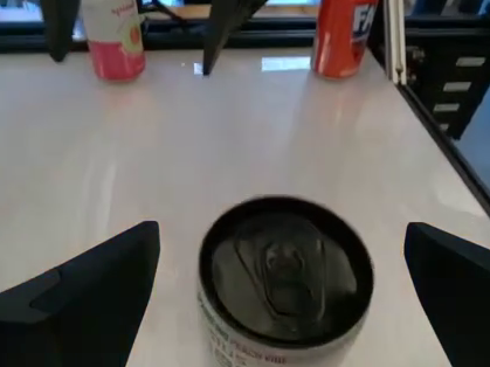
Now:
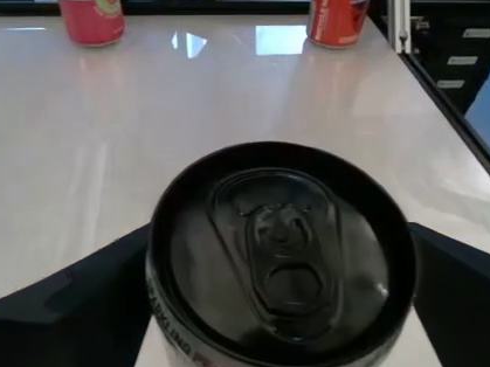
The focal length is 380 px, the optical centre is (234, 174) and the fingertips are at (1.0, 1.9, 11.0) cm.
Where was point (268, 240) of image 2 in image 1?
[275, 266]
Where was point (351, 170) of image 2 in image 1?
[334, 219]
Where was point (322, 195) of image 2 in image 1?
[313, 235]
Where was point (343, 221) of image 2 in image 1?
[326, 253]
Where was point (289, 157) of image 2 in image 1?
[292, 205]
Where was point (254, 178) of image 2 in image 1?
[266, 222]
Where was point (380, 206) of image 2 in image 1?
[353, 244]
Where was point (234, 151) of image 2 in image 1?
[253, 203]
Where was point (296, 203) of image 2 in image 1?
[294, 241]
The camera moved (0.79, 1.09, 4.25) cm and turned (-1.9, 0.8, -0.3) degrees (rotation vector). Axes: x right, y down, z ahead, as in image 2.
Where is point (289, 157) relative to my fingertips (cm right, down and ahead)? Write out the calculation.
In image 1: (292, 205)
Lens distortion: small
Corrected for the turn = (292, 205) rotated by (1.9, -0.8, 0.3) degrees = (286, 193)
Parallax in y = 193 - 157 = 36 px
Pixels from centre = 193 - 174 = 19 px
Depth = (focal length * move down - pixels from centre * move ahead) / parallax = (380 * 1.09 - 19 * 4.25) / 36 = (414.2 - 80.75) / 36 = 333.45 / 36 = 9.3 cm
Right of the camera = (x - centre x) * depth / focal length = (289 - 234) * 9.3 / 380 = 1.3 cm
Down from the camera = (y - centre y) * depth / focal length = (157 - 174) * 9.3 / 380 = -0.4 cm
From the fingertips = (right, down, depth) - fingertips = (1.3, -0.4, 9.3) - (1.0, 1.9, 11.0) = (0.3, -2.3, -1.7) cm
If I closed now, would that point be between the fingertips? no
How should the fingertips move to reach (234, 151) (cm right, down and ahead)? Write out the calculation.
In image 1: (253, 203)
Lens distortion: small
Corrected for the turn = (253, 203) rotated by (1.9, -0.8, 0.3) degrees = (248, 190)
Parallax in y = 190 - 151 = 39 px
Pixels from centre = 190 - 174 = 16 px
Depth = (focal length * move down - pixels from centre * move ahead) / parallax = (380 * 1.09 - 16 * 4.25) / 39 = (414.2 - 68) / 39 = 346.2 / 39 = 8.9 cm
Right of the camera = (x - centre x) * depth / focal length = (234 - 234) * 8.9 / 380 = 0.0 cm
Down from the camera = (y - centre y) * depth / focal length = (151 - 174) * 8.9 / 380 = -0.5 cm
From the fingertips = (right, down, depth) - fingertips = (0.0, -0.5, 8.9) - (1.0, 1.9, 11.0) = (-1.0, -2.4, -2.1) cm
If I closed now, would that point be between the fingertips? no
